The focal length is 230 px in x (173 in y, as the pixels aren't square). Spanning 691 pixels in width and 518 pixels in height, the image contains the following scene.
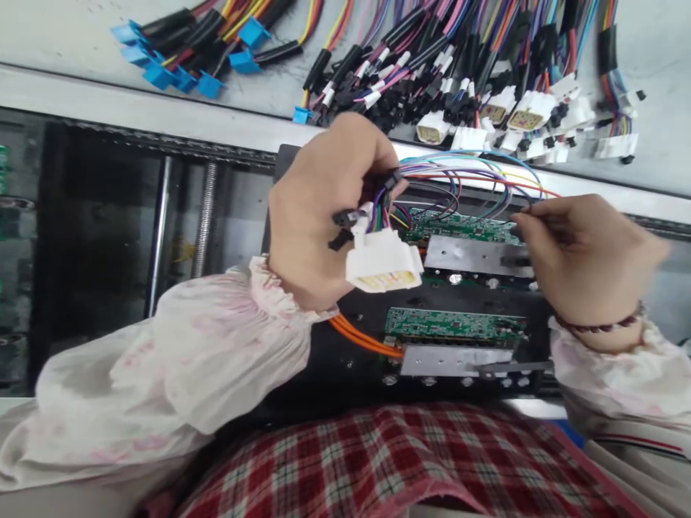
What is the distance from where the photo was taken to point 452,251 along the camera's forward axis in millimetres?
183

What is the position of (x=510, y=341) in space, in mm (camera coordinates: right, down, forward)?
(187, 125, 224)

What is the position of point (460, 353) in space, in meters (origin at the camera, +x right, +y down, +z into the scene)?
(0.109, 0.120, 0.198)

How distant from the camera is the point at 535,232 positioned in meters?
0.145

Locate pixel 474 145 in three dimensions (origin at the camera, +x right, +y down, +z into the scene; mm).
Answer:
(119, -140, 187)

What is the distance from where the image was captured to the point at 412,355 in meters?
0.201

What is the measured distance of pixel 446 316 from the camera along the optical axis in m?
0.225

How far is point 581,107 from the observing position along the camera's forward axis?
0.153 m

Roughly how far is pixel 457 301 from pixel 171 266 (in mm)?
366

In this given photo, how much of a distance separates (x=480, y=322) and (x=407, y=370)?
0.102m

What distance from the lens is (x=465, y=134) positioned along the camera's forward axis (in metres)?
0.186

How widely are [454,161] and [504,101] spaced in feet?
0.382

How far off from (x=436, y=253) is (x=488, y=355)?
14.6 cm

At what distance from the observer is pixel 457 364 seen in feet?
0.653

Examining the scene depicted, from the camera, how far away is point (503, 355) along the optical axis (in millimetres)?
196

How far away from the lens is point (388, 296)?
0.229 meters
